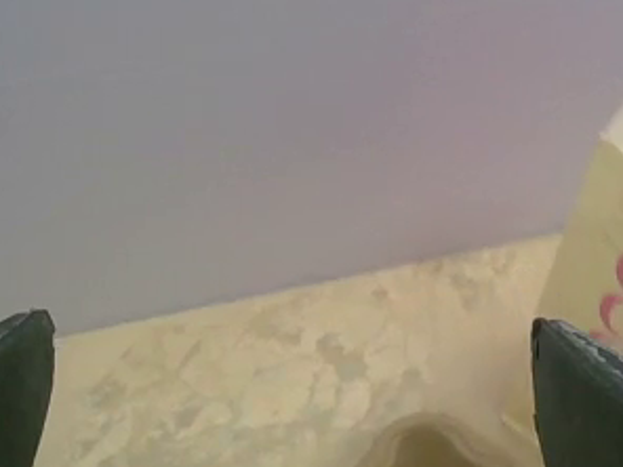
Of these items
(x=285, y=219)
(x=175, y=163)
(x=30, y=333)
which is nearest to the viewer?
(x=30, y=333)

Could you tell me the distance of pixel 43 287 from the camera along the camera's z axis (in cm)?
61.0

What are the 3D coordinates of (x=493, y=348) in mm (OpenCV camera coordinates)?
(142, 89, 638)

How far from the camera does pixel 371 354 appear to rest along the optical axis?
25.01 inches

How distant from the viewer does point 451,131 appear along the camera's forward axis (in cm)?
60.1

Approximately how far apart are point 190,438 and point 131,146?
0.21 meters

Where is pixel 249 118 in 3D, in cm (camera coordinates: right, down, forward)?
(-4.1, -7.7, 54.7)

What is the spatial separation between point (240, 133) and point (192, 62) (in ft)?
0.22

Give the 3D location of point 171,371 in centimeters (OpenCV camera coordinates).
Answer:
(-10.5, 10.4, 62.8)

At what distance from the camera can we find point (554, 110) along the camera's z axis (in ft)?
2.01

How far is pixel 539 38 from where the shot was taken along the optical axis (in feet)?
1.84

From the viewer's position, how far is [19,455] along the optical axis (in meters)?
0.13

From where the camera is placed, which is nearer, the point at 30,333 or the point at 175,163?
the point at 30,333

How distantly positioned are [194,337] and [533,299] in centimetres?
27.5

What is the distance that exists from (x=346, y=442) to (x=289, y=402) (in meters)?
0.05

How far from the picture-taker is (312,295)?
0.68 metres

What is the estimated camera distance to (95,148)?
0.53 metres

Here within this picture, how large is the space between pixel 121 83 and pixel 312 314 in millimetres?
252

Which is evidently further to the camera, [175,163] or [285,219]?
[285,219]

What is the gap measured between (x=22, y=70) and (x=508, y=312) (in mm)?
406

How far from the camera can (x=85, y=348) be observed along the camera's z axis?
0.64 metres

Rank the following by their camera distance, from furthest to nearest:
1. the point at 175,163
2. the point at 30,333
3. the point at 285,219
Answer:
the point at 285,219 → the point at 175,163 → the point at 30,333

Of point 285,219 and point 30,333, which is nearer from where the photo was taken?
point 30,333
